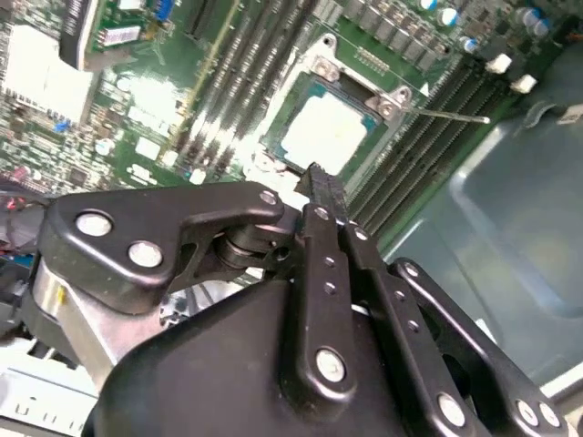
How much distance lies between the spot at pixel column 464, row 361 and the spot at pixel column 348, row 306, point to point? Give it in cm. 4.4 cm
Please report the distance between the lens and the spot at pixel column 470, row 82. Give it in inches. 8.4 in
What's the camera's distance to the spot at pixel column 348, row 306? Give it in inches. 3.2 in
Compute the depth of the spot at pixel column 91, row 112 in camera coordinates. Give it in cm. 22.8 cm
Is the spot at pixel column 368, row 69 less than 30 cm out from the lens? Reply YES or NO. YES
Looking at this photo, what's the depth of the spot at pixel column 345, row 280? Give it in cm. 9.0 cm
